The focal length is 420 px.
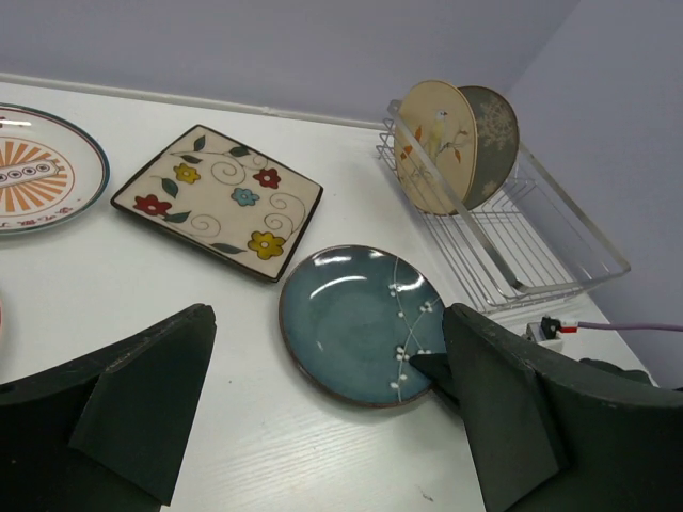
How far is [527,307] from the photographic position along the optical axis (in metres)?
0.68

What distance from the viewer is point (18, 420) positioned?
0.06 m

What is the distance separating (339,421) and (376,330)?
0.13 metres

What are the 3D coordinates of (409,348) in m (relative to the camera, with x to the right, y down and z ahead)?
(0.079, 0.106, 0.513)

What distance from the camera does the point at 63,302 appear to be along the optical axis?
393mm

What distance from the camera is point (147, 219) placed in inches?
18.40

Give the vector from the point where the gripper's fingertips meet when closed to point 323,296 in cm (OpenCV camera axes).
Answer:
(-2.0, 2.5, 36.3)

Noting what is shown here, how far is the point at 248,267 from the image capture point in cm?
48.3

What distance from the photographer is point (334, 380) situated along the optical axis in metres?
0.44

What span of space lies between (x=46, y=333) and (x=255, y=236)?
24.0 centimetres

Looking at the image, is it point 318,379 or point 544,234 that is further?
point 544,234

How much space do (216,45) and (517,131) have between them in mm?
469

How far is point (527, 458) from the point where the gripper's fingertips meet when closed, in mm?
82

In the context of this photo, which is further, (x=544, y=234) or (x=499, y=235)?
(x=544, y=234)

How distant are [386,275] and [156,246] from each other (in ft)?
0.97

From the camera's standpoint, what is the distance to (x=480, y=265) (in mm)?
666

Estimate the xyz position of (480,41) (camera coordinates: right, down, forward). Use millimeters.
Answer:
(269, -437, 817)

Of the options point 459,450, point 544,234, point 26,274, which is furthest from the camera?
point 544,234

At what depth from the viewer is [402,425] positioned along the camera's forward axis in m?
0.46

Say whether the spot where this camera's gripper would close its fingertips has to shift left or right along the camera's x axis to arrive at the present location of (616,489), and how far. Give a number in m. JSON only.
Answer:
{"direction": "right", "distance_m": 0.045}

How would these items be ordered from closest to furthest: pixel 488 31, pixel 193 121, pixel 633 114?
pixel 193 121
pixel 633 114
pixel 488 31

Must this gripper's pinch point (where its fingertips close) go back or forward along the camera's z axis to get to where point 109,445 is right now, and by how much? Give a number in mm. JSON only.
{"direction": "back", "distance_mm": 64}

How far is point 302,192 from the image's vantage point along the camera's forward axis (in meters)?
0.61

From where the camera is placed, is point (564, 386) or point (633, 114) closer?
point (564, 386)

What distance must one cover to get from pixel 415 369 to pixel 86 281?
1.204 ft

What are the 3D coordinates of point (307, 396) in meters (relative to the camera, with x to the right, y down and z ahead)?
(-0.038, 0.139, 0.433)

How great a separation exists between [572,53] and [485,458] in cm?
96.3
